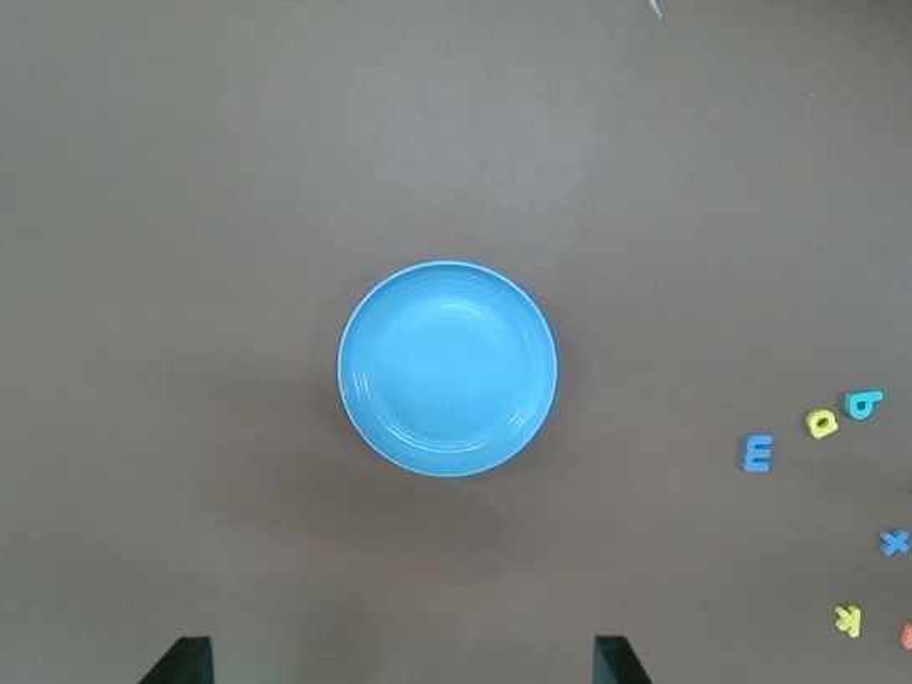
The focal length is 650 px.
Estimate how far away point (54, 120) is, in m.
0.554
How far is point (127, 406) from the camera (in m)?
0.615
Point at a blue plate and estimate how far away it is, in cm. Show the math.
Location: (446, 356)
Edges: (338, 369), (556, 369)
Apparent size = 556 - 338 = 218 px
Physical size ~ 19.7 cm
Depth = focal length * physical size / apparent size = 650 * 19.7 / 218 = 58.7 cm
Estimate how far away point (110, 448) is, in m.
0.624
